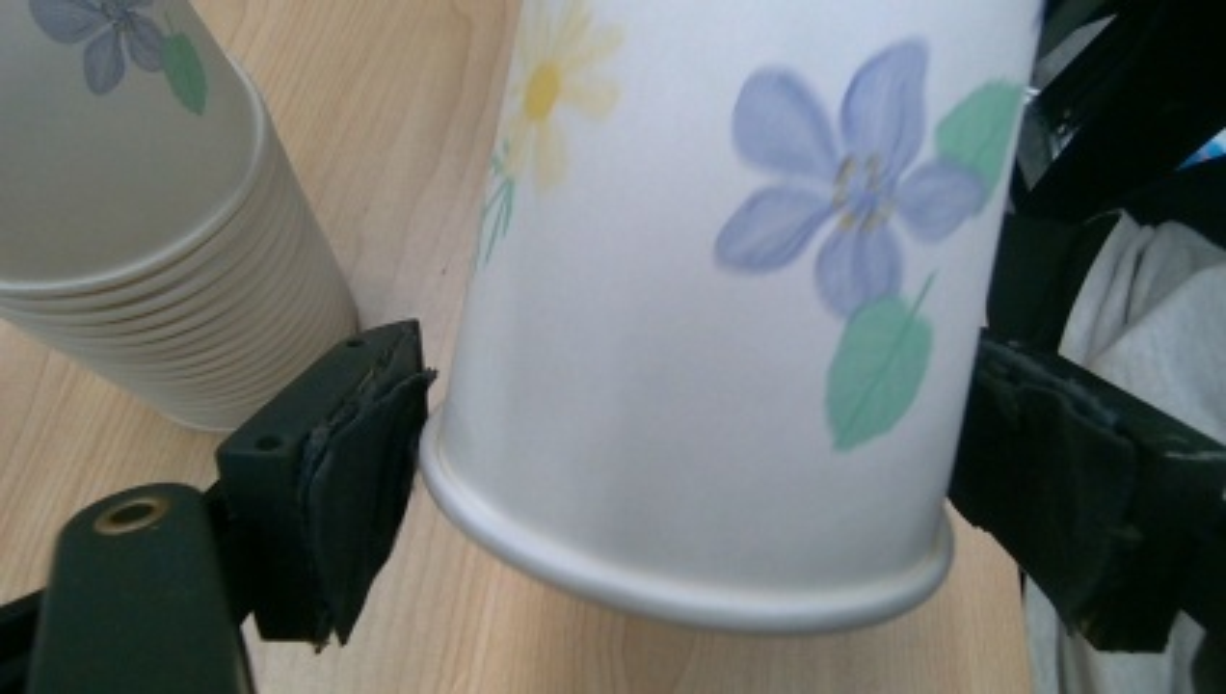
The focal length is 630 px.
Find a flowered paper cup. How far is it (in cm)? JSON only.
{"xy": [686, 443], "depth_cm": 6.0}
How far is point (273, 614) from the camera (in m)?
0.07
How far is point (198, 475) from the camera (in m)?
0.20
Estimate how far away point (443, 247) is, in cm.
24.1
